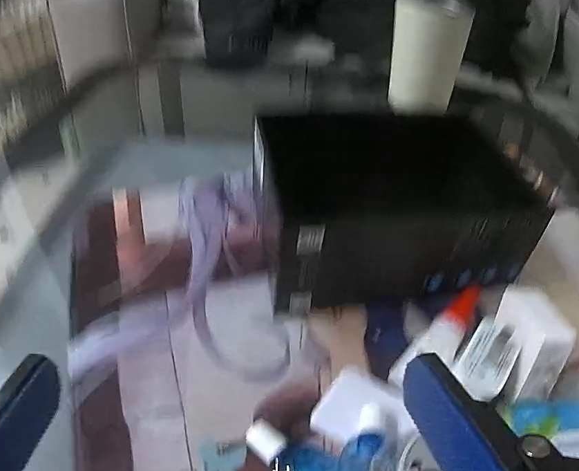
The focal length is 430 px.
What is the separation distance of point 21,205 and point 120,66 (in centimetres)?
30.4

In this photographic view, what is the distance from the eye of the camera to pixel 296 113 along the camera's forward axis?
28.0cm

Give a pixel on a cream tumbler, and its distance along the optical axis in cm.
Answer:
(426, 48), 37.8 cm

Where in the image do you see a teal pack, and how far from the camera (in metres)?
(561, 414), 0.186 metres

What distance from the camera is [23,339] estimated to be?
21.4cm

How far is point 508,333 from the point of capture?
0.197 m

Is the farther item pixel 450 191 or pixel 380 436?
pixel 450 191

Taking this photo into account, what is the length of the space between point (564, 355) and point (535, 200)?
99 mm

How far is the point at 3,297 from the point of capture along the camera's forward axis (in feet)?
0.772

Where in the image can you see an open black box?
(395, 205)

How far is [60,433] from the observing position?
178mm

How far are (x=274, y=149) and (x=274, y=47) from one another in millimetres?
575

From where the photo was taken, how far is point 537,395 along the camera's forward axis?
18.9 centimetres

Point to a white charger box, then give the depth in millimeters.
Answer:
(521, 342), 190 millimeters

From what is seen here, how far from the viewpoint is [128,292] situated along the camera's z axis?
249 millimetres

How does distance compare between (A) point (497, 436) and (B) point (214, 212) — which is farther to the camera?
(B) point (214, 212)

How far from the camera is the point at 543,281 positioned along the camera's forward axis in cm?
28.0

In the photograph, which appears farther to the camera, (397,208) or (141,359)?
(397,208)

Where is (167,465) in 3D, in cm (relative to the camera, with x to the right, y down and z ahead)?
(-5.5, 11.1, 17.6)

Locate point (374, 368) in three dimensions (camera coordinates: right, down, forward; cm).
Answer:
(4.8, 7.3, 22.5)

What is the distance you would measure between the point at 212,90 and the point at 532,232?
0.404 meters
